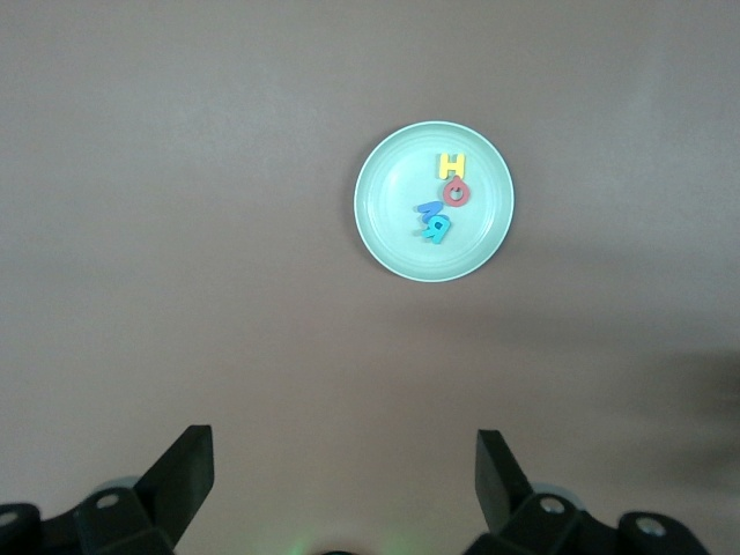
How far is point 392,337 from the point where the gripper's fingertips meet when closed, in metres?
0.46

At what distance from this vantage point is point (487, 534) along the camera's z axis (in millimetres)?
90

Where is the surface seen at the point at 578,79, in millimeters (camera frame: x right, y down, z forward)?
(253, -251, 549)

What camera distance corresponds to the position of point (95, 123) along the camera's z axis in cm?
57.2

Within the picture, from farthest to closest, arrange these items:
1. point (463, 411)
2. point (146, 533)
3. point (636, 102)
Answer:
point (463, 411)
point (636, 102)
point (146, 533)

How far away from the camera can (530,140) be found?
0.57 metres

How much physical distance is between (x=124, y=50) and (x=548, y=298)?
24.95 inches

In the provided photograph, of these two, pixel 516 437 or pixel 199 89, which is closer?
pixel 199 89

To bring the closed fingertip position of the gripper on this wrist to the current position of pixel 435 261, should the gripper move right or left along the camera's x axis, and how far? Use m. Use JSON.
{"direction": "right", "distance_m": 0.091}

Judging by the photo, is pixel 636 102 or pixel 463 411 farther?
pixel 463 411

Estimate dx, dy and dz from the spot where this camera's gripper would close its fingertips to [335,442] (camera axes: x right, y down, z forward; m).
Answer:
(-0.046, 0.175, 0.499)

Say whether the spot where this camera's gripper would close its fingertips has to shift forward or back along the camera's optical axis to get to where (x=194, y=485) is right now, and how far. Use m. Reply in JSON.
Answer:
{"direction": "back", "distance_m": 0.027}

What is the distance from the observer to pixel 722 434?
2.131ft

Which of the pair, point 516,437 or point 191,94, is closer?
point 191,94

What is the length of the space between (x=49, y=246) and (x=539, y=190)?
26.12 inches

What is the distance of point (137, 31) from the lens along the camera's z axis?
0.55m

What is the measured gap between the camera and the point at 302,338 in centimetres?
62.9

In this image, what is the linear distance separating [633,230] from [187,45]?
0.62 m

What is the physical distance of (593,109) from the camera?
1.825 feet

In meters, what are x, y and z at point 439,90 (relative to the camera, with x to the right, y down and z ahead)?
(0.082, -0.238, 0.555)

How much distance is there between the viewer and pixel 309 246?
601 millimetres

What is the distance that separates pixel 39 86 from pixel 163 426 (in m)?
0.49

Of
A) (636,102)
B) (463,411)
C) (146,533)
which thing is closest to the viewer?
(146,533)

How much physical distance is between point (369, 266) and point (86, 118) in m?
0.41

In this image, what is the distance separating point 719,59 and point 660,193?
16.6cm

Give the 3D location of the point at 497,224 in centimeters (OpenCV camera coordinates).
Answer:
(15.8, -7.4, 57.2)

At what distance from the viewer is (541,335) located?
622 mm
